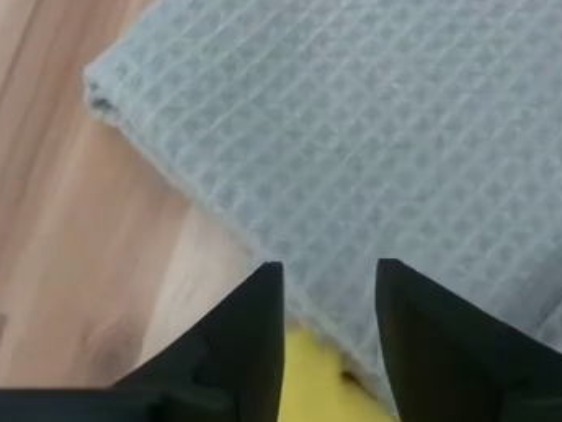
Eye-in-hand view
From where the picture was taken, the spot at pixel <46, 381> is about 16 cm away.
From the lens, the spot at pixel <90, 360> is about 16 cm away.
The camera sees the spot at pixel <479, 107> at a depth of 16 cm.
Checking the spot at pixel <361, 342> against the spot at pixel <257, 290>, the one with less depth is the spot at pixel <257, 290>.
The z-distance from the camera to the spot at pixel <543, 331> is 15 cm.
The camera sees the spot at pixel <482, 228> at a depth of 15 cm.
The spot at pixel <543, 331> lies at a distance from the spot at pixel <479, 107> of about 7 cm.
